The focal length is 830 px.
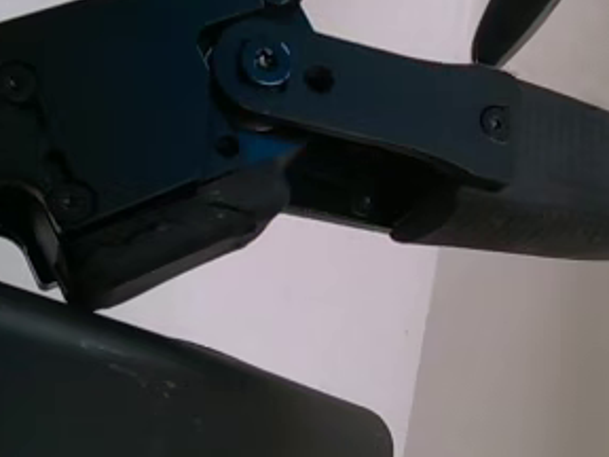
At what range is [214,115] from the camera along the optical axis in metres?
0.085

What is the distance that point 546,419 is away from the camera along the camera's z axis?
27.45 inches

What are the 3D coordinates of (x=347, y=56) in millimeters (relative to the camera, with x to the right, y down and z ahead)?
(5, -18, 89)

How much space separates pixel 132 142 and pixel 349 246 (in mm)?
475

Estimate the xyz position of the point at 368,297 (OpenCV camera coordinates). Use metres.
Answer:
(0.046, 0.049, 0.595)

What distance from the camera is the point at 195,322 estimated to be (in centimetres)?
36.8

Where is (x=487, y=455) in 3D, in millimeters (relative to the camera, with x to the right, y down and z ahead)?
(153, 190, 695)

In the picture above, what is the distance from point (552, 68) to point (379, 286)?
40.8 centimetres

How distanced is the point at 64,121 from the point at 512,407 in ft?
2.217

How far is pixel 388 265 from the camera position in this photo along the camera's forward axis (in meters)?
0.634

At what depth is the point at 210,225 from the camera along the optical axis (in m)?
0.087

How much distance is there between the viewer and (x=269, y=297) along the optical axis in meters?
0.442

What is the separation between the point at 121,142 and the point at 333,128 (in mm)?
22

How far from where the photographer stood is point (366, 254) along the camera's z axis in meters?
0.584

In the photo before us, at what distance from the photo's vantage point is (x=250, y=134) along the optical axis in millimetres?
86

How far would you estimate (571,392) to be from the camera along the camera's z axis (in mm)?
702
